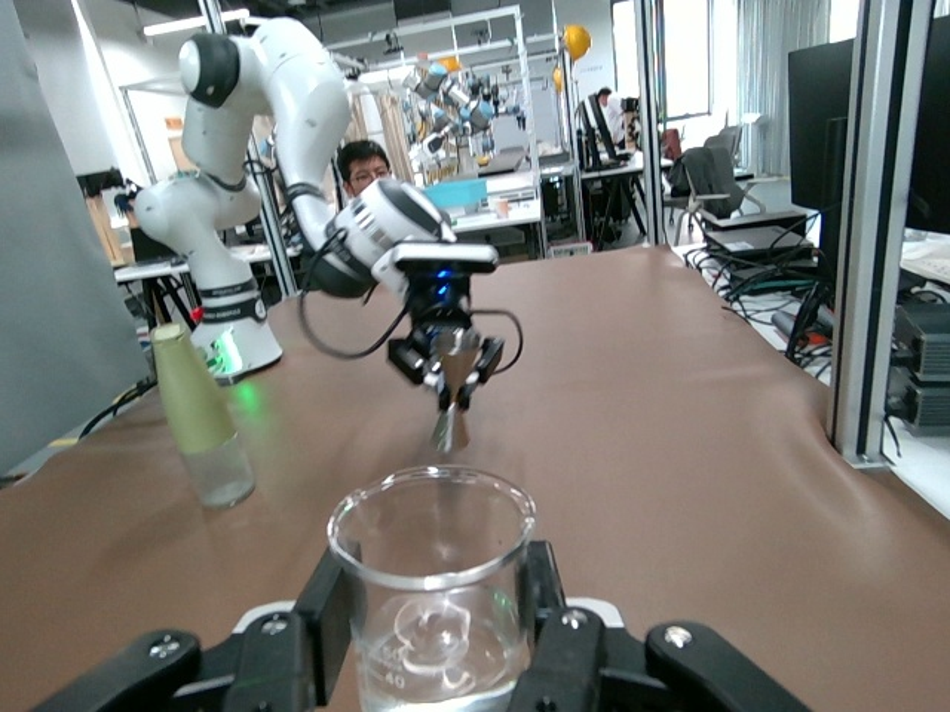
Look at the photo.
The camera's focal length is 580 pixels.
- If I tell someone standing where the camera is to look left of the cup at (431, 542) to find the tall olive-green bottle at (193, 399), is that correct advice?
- yes
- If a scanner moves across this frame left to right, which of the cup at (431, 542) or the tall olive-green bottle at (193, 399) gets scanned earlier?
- the tall olive-green bottle
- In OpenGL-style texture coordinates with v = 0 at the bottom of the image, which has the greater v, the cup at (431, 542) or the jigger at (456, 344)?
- the jigger
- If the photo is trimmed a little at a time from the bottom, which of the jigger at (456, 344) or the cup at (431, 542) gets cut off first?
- the cup
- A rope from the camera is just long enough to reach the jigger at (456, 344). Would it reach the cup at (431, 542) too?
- yes
